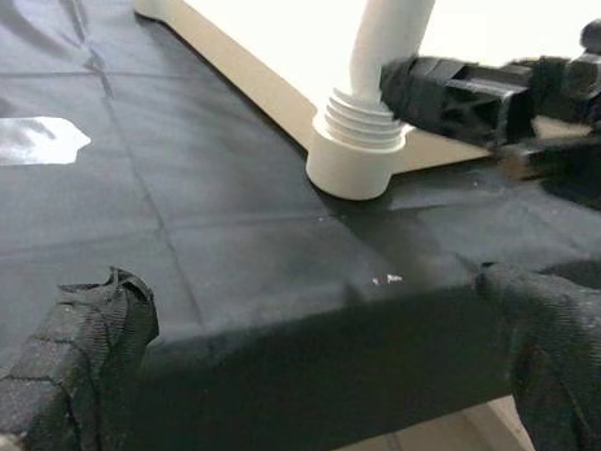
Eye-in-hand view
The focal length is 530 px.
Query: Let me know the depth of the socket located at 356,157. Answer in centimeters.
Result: 31.1
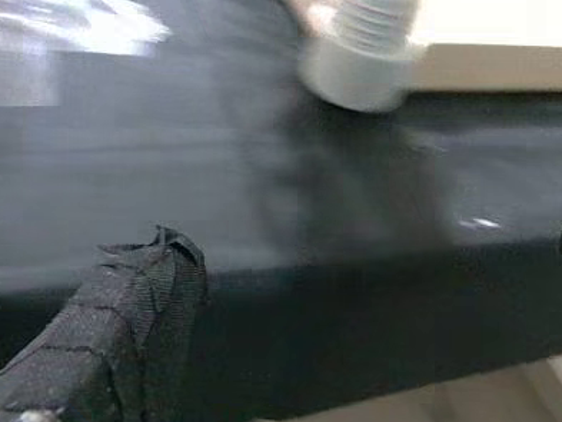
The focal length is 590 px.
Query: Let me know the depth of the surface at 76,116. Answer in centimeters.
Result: 23.2
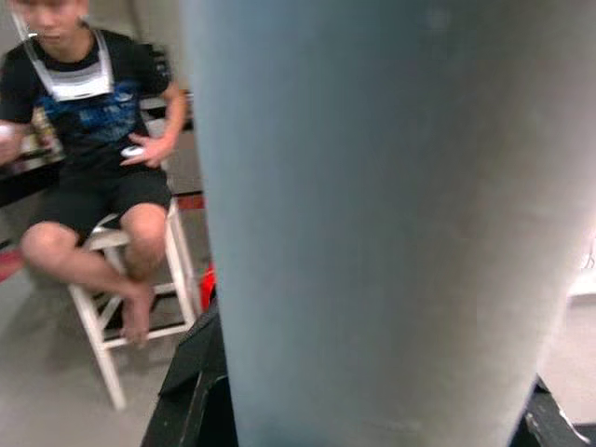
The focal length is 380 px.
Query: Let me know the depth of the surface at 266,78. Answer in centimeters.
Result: 4.5
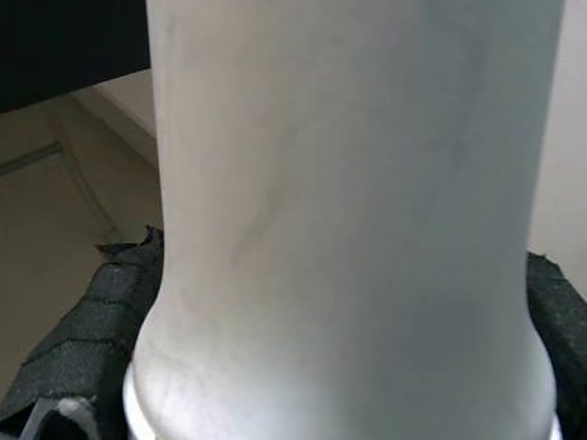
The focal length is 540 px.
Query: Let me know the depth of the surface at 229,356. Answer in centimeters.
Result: 5.7
